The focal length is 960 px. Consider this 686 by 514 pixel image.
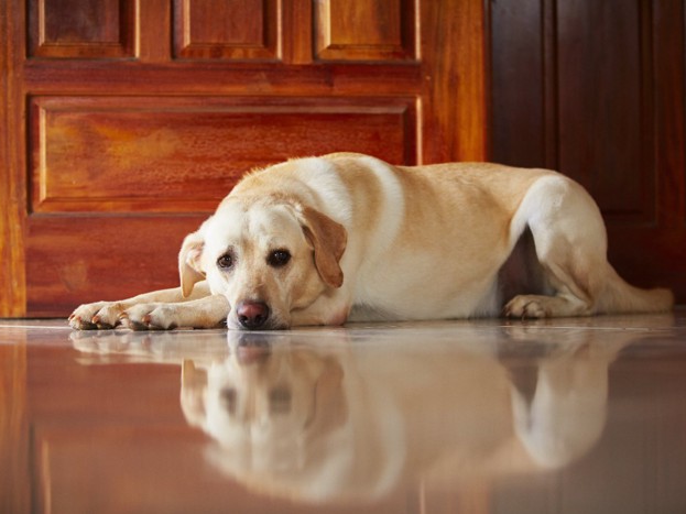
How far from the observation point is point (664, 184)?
4.40 meters

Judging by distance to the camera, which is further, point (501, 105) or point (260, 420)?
point (501, 105)

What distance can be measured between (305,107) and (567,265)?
3.71 feet

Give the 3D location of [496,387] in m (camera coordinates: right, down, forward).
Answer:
(0.20, 0.18, 1.28)

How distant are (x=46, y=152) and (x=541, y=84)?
2.20m

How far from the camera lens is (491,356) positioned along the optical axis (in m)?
1.78

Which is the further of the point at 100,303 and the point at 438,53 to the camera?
the point at 438,53

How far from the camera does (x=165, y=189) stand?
141 inches

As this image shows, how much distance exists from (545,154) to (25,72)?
7.40 ft

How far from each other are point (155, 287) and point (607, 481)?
3.01 meters

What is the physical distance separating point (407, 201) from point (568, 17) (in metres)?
1.65

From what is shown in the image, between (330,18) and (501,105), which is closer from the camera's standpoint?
(330,18)

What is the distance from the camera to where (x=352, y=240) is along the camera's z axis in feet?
10.0

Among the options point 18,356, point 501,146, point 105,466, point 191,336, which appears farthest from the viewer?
point 501,146

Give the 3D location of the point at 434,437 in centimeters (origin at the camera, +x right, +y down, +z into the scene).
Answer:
(9, 17, 90)

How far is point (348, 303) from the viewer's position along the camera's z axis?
302 centimetres

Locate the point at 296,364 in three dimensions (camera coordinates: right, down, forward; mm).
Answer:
(-79, 185, 1649)

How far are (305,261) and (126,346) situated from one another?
0.82m

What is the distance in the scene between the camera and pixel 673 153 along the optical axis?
174 inches

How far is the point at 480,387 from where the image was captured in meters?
1.28

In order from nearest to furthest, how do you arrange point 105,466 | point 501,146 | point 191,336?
1. point 105,466
2. point 191,336
3. point 501,146

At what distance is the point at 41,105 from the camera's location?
3.56 meters

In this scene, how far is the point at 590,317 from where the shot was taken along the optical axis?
333cm
